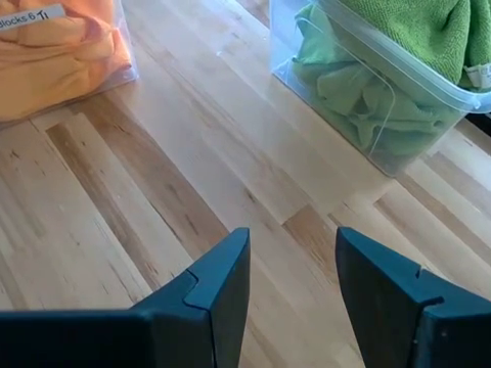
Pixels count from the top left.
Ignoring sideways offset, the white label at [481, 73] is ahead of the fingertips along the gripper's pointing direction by 0.201 m.
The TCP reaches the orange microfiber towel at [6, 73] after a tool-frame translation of 0.270 m left, 0.045 m up and 0.249 m forward.
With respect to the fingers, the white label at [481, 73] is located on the right.
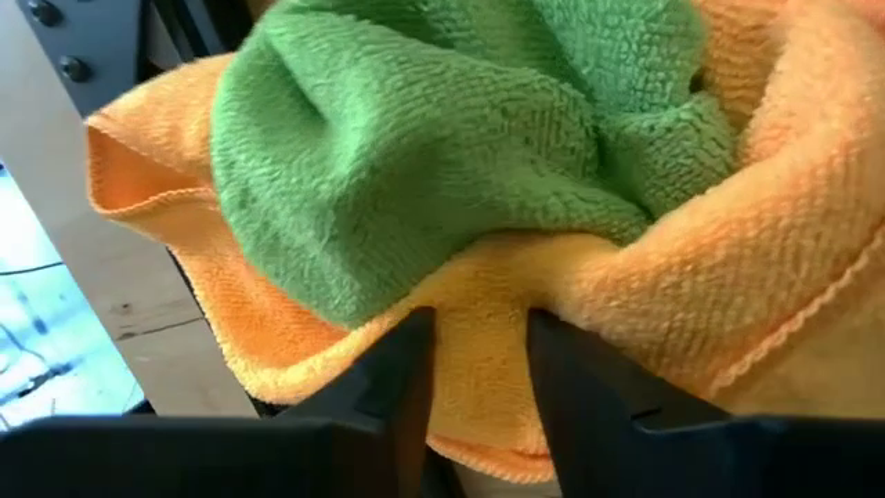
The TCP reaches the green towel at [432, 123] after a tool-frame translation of 0.012 m left, 0.050 m up and 0.014 m back.
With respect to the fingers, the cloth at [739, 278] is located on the right.
